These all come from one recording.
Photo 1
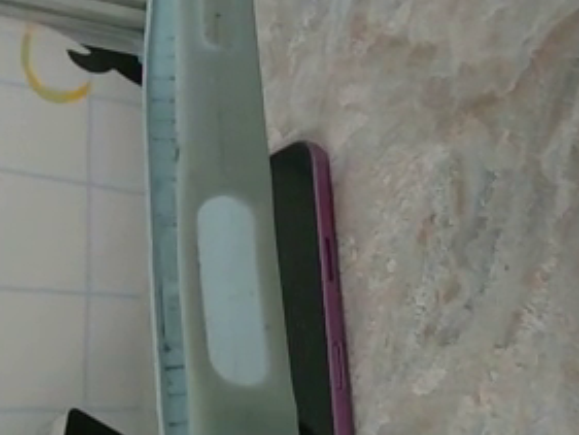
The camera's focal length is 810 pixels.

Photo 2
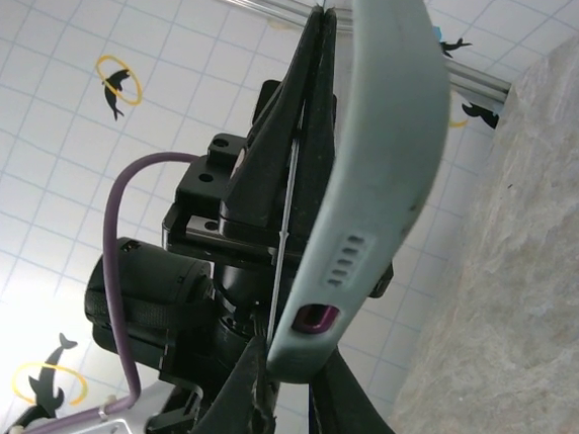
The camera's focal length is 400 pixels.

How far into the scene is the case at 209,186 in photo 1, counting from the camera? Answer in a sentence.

Along the camera's viewing axis, the case at 209,186 in photo 1 is 84 millimetres out.

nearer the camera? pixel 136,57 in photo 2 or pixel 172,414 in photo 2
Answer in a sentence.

Between pixel 136,57 in photo 2 and pixel 172,414 in photo 2, the one more in the foreground is pixel 172,414 in photo 2.

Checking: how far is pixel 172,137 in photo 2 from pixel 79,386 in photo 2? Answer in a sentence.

The 3D distance between pixel 172,137 in photo 2 and pixel 79,386 in photo 2 comes to 478 millimetres.

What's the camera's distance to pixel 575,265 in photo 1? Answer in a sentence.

Relative to the camera, pixel 575,265 in photo 1 sits at a depth of 212 millimetres.

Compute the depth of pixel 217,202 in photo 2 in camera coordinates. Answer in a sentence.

From the lens, pixel 217,202 in photo 2 is about 176 millimetres away.

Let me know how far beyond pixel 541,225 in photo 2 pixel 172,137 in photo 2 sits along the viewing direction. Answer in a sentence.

The offset in depth of pixel 172,137 in photo 2 relative to pixel 541,225 in photo 2 is 283 millimetres.

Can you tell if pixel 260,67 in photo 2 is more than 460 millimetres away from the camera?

yes

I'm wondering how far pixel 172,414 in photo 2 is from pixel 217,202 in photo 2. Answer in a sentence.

Pixel 172,414 in photo 2 lies at a distance from pixel 217,202 in photo 2 of about 159 millimetres.

